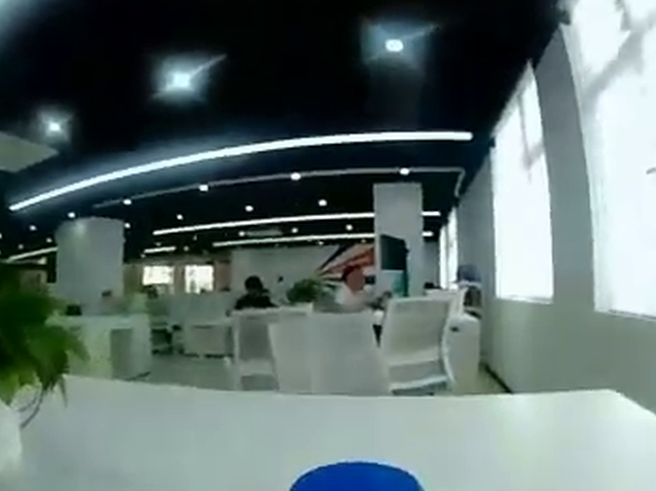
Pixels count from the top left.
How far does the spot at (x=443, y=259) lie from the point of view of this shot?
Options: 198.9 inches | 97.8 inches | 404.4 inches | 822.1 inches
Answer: 198.9 inches
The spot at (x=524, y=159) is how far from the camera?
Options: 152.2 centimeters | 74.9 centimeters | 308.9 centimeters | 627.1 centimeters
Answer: 308.9 centimeters
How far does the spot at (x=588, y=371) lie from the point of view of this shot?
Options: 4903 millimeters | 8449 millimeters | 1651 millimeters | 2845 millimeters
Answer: 1651 millimeters
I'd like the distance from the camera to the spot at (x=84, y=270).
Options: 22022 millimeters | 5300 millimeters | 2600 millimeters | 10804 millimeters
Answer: 5300 millimeters
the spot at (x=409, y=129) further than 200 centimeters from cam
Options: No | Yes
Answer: Yes
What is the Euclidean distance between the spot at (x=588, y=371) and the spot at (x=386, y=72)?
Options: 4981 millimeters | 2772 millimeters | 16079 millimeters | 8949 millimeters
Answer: 2772 millimeters
